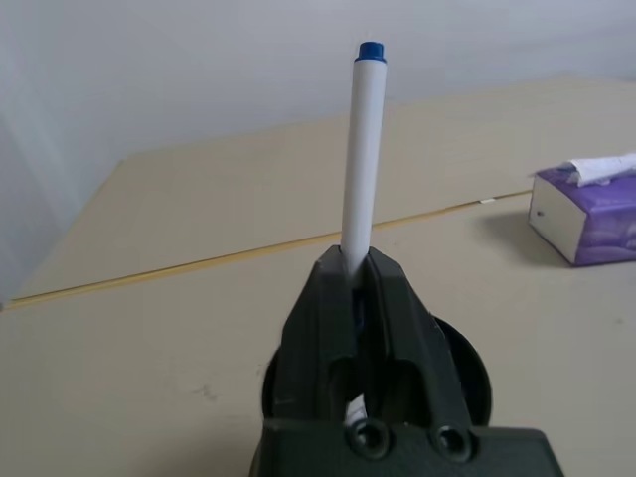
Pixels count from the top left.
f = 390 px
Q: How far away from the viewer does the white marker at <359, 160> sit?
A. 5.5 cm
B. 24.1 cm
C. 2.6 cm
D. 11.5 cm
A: D. 11.5 cm
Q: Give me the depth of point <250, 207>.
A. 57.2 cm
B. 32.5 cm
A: A. 57.2 cm
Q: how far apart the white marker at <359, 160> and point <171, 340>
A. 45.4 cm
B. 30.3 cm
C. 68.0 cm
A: B. 30.3 cm
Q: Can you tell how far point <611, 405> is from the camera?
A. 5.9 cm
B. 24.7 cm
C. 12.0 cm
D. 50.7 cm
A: B. 24.7 cm
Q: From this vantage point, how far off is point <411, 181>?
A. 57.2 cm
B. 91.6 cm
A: A. 57.2 cm
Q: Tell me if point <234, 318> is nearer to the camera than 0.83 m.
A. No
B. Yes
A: B. Yes
